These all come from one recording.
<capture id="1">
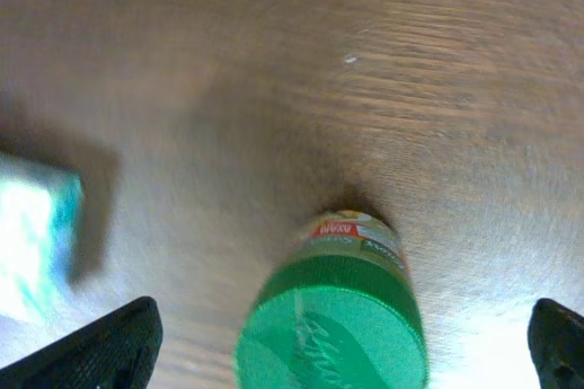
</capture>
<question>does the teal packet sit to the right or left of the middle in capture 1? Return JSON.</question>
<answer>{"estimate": "left"}</answer>
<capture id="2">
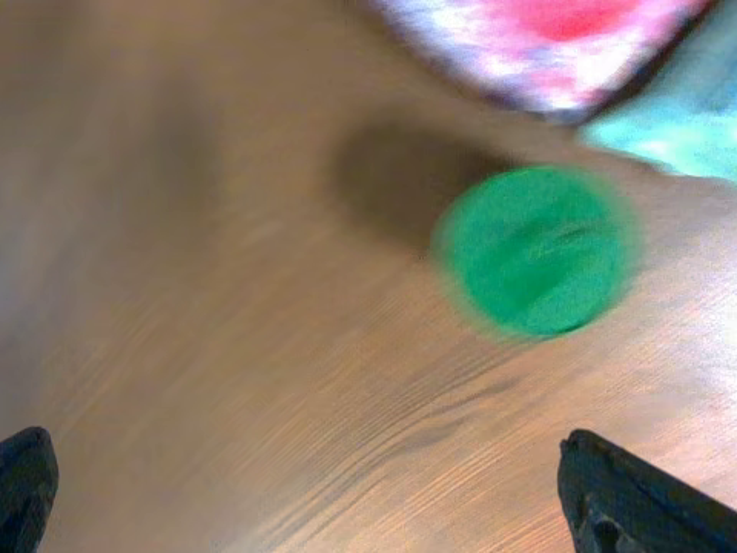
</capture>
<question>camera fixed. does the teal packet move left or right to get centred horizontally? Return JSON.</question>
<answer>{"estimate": "left"}</answer>
